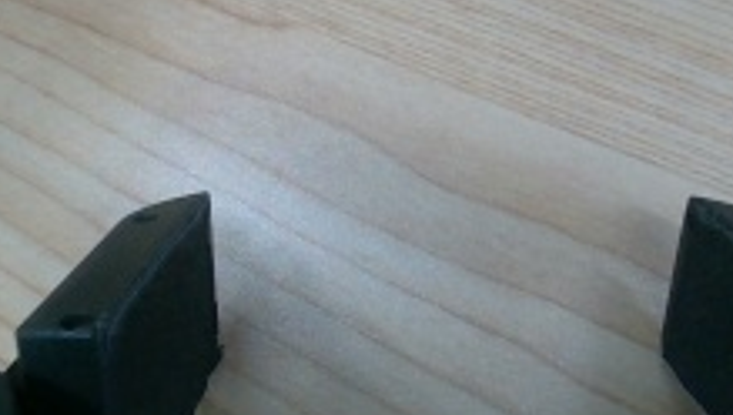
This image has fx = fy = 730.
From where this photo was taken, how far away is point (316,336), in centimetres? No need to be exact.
Depth: 10 centimetres.
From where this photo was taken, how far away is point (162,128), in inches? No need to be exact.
Roughly 5 inches.
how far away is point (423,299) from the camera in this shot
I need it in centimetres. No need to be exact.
I'd say 11 centimetres.
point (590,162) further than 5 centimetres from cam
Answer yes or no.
yes
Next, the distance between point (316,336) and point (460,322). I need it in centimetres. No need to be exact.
2 centimetres or so.
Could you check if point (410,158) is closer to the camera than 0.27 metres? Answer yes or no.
yes
